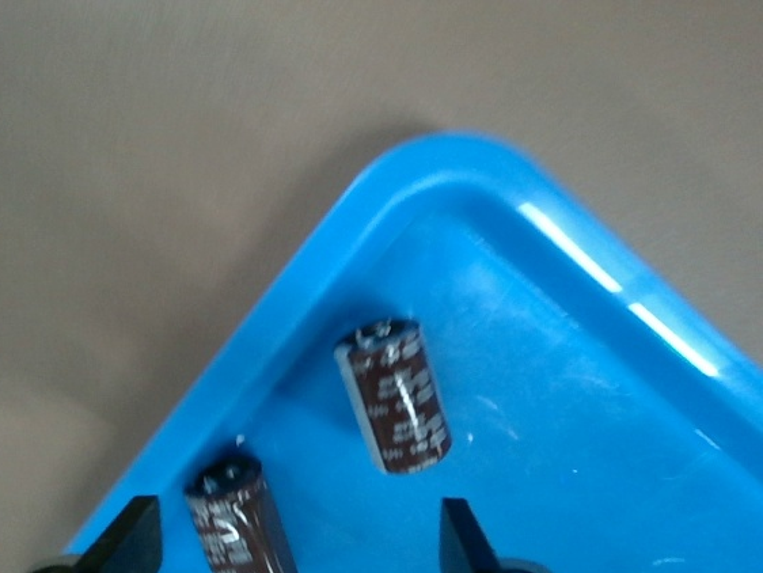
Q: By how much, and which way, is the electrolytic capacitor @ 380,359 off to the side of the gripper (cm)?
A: Right by 2.5 cm
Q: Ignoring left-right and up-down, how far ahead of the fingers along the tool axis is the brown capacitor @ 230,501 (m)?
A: 0.017 m
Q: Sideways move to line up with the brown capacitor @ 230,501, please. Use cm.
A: Left by 2.5 cm
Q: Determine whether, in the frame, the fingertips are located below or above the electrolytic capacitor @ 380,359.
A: Below
